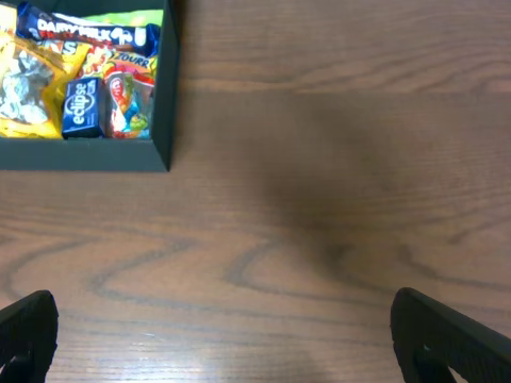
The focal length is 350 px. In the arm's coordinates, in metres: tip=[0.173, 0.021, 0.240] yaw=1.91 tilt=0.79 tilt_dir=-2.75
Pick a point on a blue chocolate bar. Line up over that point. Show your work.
Blue chocolate bar: pixel (84, 116)
Going straight down, the gripper lands at: (233, 320)
Gap right in the picture ≈ -0.144 m
Gap up in the picture ≈ 0.187 m
Picture right, in the arm's axes = (cos(yaw), sin(yaw)) = (cos(1.91), sin(1.91)) = (-0.333, 0.943)
Picture up, in the arm's axes = (-sin(yaw), cos(yaw)) = (-0.943, -0.333)
Move = gap right × picture right + gap up × picture up = -0.144 × (-0.333, 0.943) + 0.187 × (-0.943, -0.333) = (-0.128, -0.198) m
Goal = tip + move = (0.173, 0.021) + (-0.128, -0.198) = (0.045, -0.177) m
Distance to move = √((-0.128)² + (-0.198)²) = 0.236 m
Lined up to begin with (within 0.02 m)? 0.236 ≥ 0.02, so no
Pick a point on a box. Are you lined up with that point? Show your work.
Box: pixel (93, 154)
Going straight down, the gripper lands at: (233, 320)
Gap right in the picture ≈ -0.137 m
Gap up in the picture ≈ 0.152 m
Picture right, in the arm's axes = (cos(yaw), sin(yaw)) = (cos(1.91), sin(1.91)) = (-0.333, 0.943)
Picture up, in the arm's axes = (-sin(yaw), cos(yaw)) = (-0.943, -0.333)
Move = gap right × picture right + gap up × picture up = -0.137 × (-0.333, 0.943) + 0.152 × (-0.943, -0.333) = (-0.098, -0.180) m
Goal = tip + move = (0.173, 0.021) + (-0.098, -0.180) = (0.075, -0.159) m
Distance to move = √((-0.098)² + (-0.180)²) = 0.205 m
Lined up (within 0.02 m)? 0.205 ≥ 0.02, so no
